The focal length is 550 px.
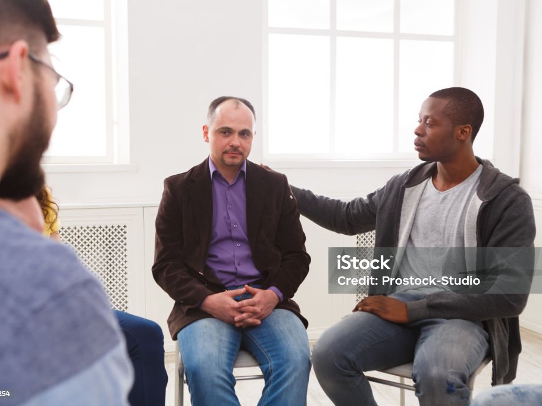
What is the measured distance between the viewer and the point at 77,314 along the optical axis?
512 mm

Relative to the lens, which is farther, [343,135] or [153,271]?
[343,135]

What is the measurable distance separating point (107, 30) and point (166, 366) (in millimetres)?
1974

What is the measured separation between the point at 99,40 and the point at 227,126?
1.55 m

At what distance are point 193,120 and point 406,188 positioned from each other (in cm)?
140

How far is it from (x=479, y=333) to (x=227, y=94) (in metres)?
1.95

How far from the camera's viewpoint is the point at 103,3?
323 cm

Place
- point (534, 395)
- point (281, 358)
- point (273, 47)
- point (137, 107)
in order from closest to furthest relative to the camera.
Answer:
point (534, 395), point (281, 358), point (137, 107), point (273, 47)

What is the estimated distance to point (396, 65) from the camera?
3.80 metres

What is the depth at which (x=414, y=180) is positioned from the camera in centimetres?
220

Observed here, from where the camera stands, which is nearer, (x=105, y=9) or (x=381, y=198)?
(x=381, y=198)

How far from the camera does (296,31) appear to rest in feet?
11.7

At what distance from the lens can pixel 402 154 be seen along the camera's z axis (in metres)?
3.83

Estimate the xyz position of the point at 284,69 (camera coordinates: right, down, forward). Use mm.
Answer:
(90, -880, 3633)

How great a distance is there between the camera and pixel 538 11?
3520 mm

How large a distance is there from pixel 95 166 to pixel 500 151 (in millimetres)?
2566

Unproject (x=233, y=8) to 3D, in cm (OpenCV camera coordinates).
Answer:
(-21, -110, 310)

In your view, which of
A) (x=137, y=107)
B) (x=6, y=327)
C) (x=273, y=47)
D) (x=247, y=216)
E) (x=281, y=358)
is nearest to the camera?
(x=6, y=327)

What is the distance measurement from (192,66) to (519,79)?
84.1 inches

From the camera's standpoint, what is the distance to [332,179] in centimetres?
348

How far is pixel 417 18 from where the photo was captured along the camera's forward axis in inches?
151

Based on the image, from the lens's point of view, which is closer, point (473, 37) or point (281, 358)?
point (281, 358)

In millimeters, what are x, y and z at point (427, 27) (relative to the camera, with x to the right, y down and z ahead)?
(1096, -1230, 3860)
